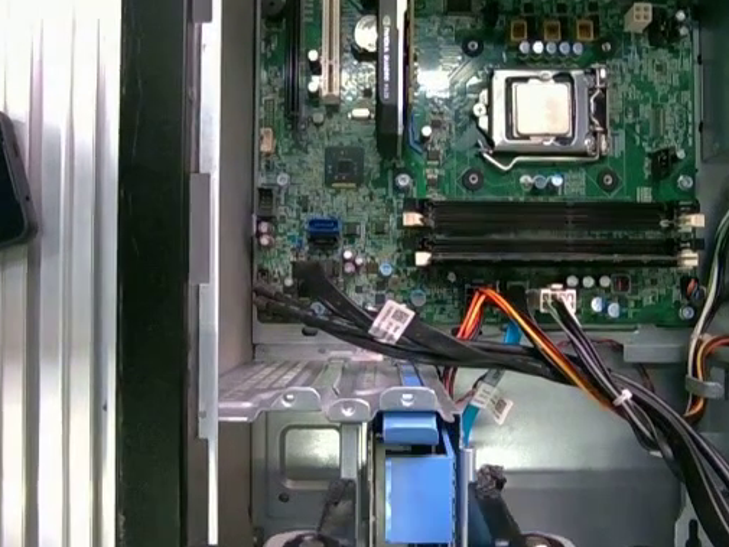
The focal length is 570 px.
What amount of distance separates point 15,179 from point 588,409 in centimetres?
35.2

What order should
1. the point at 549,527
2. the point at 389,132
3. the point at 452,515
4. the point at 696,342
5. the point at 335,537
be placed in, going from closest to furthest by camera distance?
the point at 335,537, the point at 452,515, the point at 389,132, the point at 696,342, the point at 549,527

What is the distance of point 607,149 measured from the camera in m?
0.31

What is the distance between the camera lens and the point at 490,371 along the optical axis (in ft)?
0.90

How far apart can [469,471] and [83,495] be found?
259mm

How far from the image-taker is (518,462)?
32.6 cm

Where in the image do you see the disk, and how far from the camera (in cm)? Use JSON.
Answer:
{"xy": [416, 497], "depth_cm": 17.1}

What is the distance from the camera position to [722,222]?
0.31 m

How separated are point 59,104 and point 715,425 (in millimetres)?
400

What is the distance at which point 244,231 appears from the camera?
0.30m

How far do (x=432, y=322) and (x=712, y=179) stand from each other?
0.18 m

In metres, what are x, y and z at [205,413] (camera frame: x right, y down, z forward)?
(-0.045, 0.040, 0.164)

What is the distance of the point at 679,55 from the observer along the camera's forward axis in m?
0.32

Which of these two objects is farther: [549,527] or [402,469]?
[549,527]

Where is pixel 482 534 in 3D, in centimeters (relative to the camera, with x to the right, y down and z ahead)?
(2.5, 5.6, 12.1)

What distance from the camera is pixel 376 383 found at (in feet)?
0.67

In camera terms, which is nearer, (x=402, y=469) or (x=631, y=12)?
(x=402, y=469)

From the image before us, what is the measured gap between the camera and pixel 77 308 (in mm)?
336
